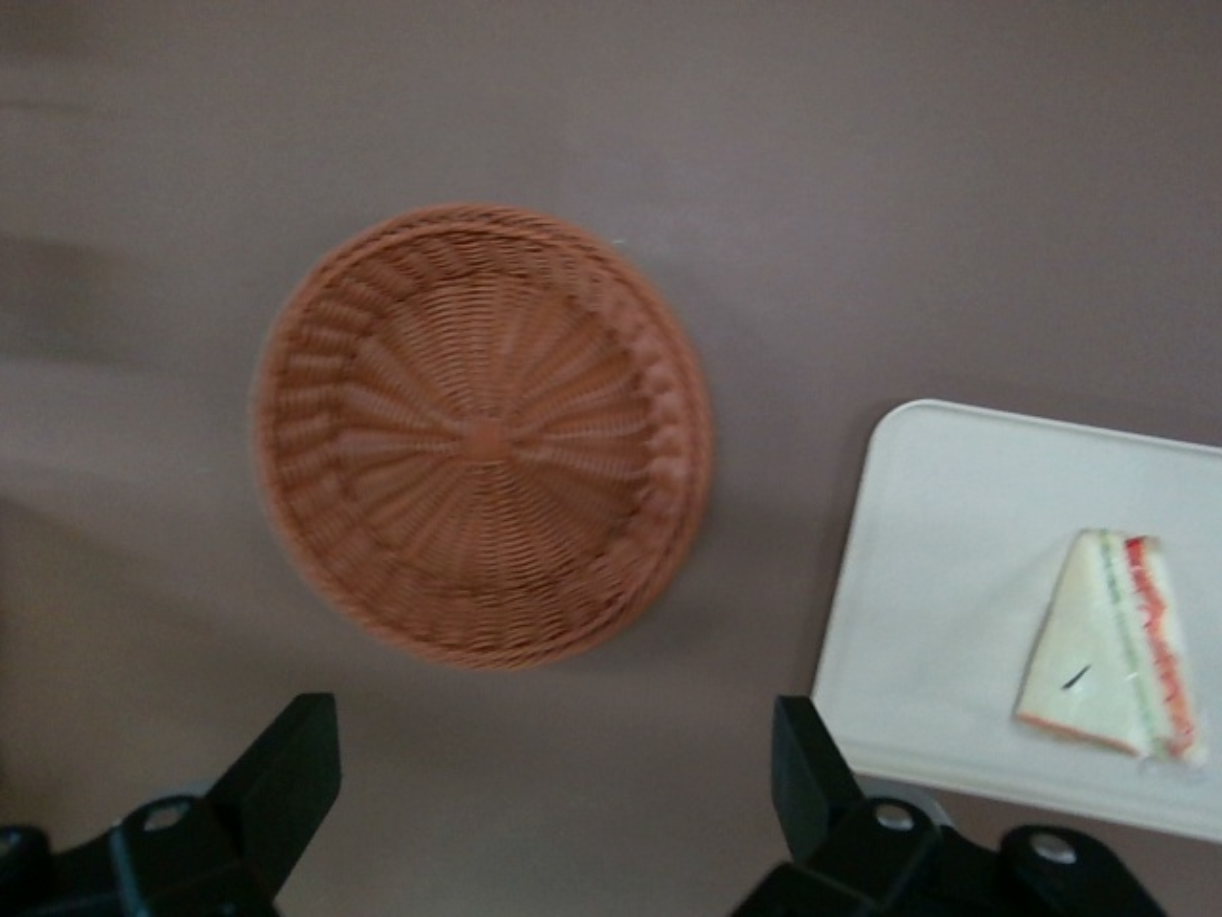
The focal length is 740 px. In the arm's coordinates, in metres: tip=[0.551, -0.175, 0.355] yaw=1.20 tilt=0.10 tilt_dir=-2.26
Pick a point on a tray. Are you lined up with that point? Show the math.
Tray: at (955, 574)
Spot straight below the gripper: (642, 478)
Offset right in the picture ~ 0.212 m
Offset up in the picture ~ -0.067 m
Picture right, in the arm's axes = (cos(yaw), sin(yaw)) = (cos(1.20), sin(1.20)) = (0.362, 0.932)
Picture up, in the arm's axes = (-sin(yaw), cos(yaw)) = (-0.932, 0.362)
Move = offset right * picture right + offset up * picture up = 0.212 * (0.362, 0.932) + (-0.067) * (-0.932, 0.362) = (0.139, 0.173) m
New position = tip + move = (0.551, -0.175) + (0.139, 0.173) = (0.690, -0.002) m
Length of the move = sqrt(0.139**2 + 0.173**2) = 0.222 m
Lined up (within 0.02 m)? 0.222 >= 0.02, so no
